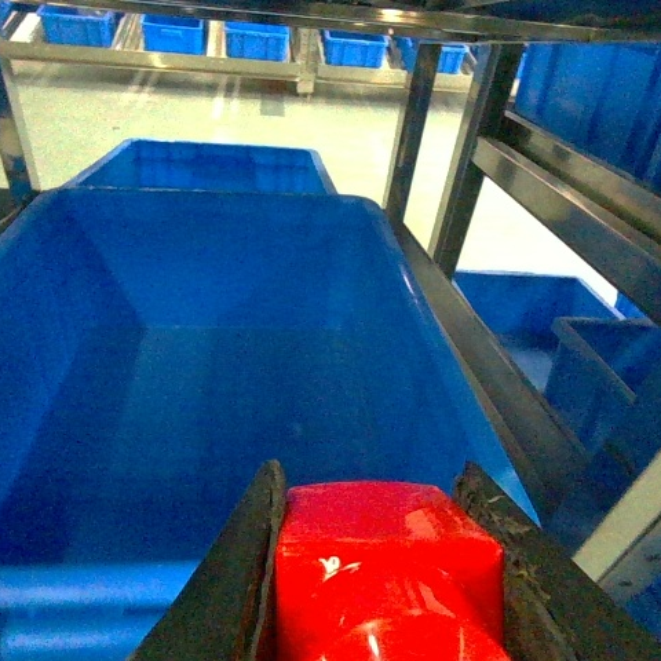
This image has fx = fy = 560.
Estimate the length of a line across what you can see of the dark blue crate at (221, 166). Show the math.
Real size ≈ 32.6 cm
Endpoints: (96, 161), (326, 171)
Size in pixels = √((326 - 96)² + (171 - 161)²) = 230 px
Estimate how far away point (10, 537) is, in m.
0.39
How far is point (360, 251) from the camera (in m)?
0.56
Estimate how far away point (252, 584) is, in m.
0.07
